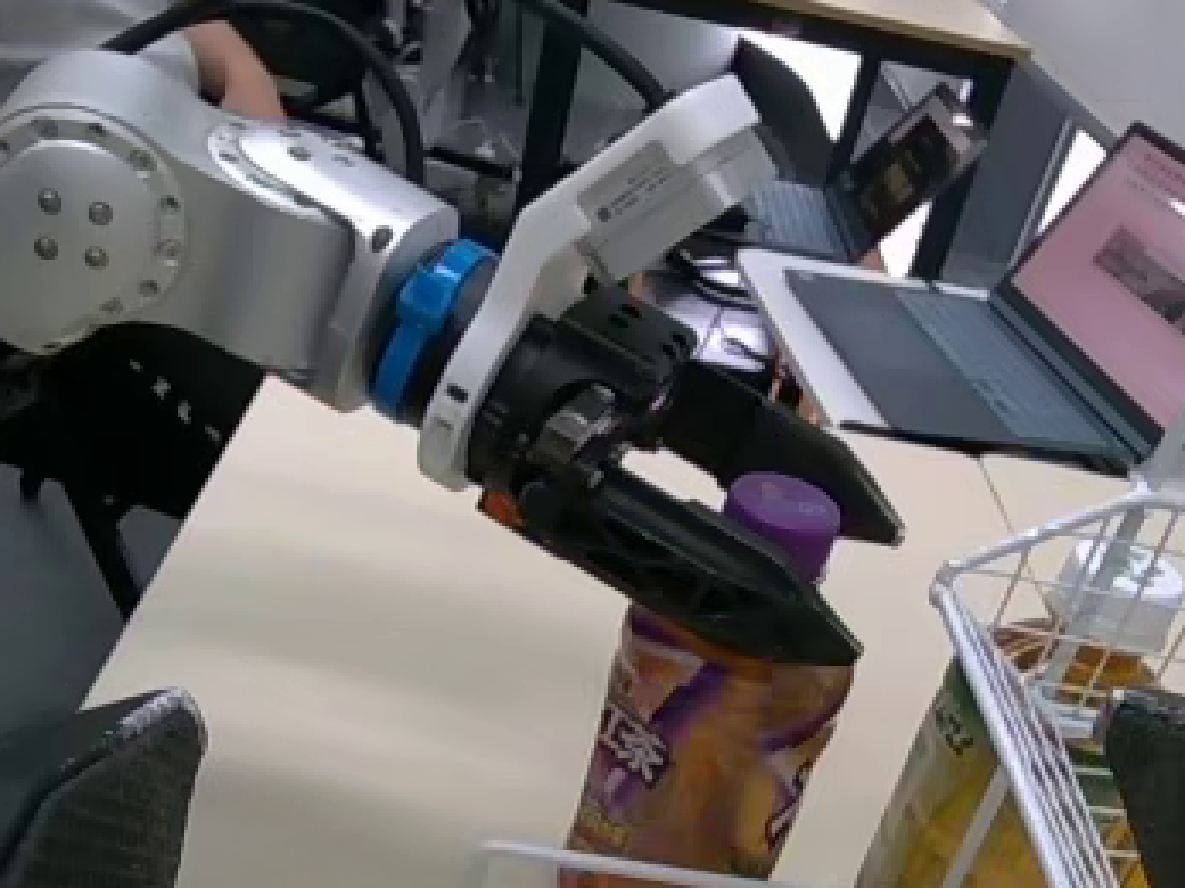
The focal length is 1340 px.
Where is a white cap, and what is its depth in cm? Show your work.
Pixel: (1125, 609)
Opposite edges: (1100, 645), (1130, 547)
Size in the image = √((1130 - 1100)² + (645 - 547)²) = 102 px
True size ≈ 2.3 cm
Distance from the camera = focal length · true size / size in the image = 1340 · 2.3 / 102 = 30.2 cm
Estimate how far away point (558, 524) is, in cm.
32.1
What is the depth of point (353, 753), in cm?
45.4
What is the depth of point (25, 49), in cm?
102.8
